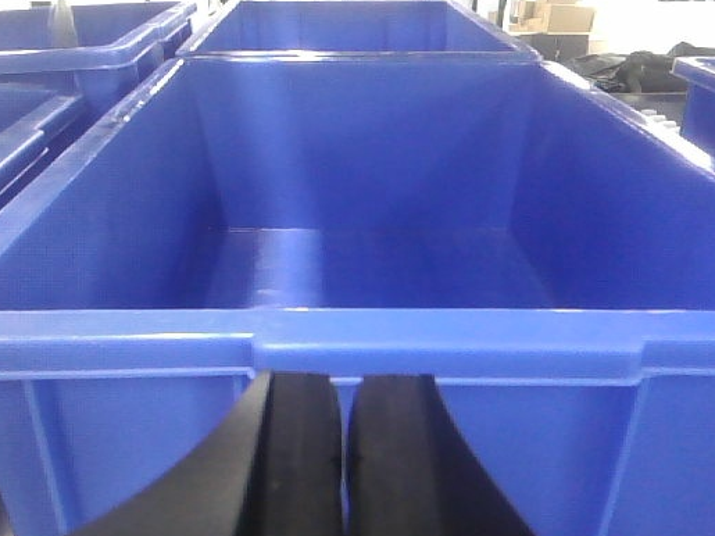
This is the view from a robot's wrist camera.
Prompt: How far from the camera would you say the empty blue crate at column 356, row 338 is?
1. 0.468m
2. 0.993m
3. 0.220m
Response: 3

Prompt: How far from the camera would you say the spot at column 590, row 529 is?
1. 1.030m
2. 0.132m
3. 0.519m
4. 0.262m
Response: 4

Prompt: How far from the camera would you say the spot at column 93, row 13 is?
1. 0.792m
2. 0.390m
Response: 1

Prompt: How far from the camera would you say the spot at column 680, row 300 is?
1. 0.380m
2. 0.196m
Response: 1

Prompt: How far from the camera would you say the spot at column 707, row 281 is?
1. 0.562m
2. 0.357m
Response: 2

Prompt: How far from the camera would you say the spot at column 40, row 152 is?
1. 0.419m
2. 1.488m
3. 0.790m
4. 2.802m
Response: 1

